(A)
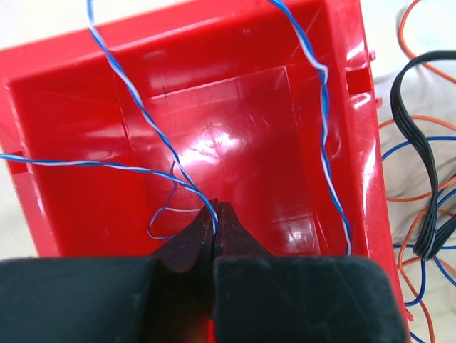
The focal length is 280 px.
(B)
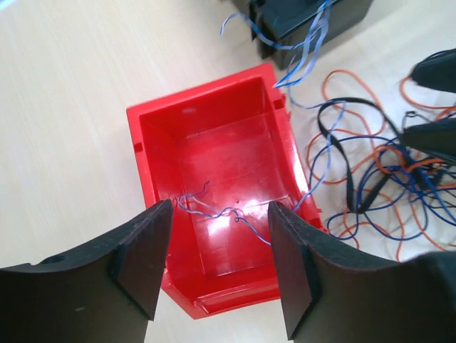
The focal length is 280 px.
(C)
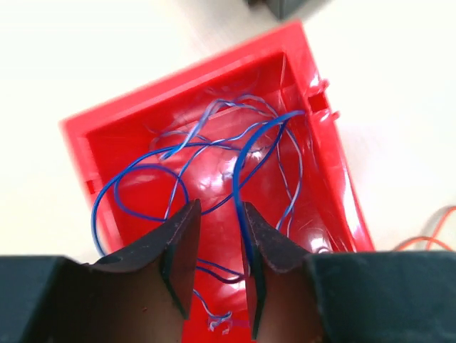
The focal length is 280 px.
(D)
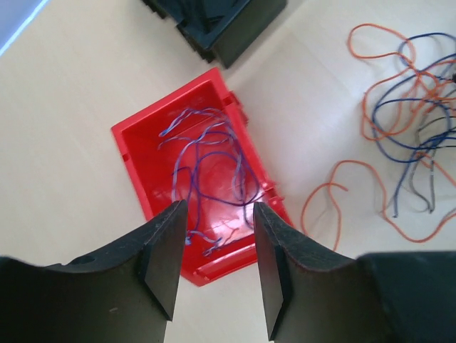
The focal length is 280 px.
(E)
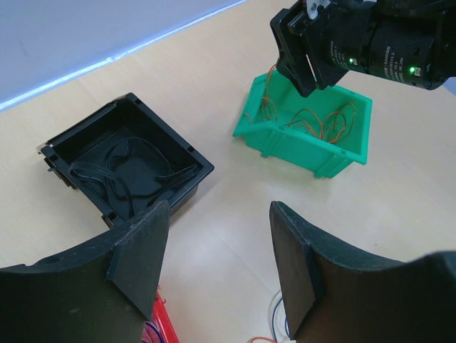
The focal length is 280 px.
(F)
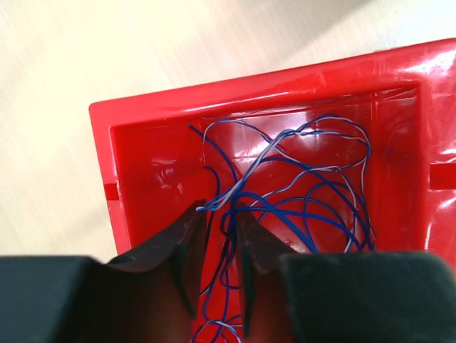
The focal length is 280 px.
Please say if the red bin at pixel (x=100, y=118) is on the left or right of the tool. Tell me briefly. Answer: That's left.
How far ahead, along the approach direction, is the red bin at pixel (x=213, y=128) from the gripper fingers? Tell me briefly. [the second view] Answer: Something like 135 millimetres.
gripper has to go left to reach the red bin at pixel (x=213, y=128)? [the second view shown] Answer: yep
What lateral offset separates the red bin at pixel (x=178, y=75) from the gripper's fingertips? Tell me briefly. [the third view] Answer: I'd say 17 millimetres to the left.
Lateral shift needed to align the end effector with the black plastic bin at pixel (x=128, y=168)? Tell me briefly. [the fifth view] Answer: Probably 130 millimetres to the left.
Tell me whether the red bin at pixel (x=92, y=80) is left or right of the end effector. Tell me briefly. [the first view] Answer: Left for the red bin at pixel (x=92, y=80).
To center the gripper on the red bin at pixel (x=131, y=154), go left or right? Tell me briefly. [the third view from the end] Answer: Left, judging by the image.
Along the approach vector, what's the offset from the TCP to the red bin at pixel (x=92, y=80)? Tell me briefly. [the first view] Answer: 9 millimetres along the approach axis.
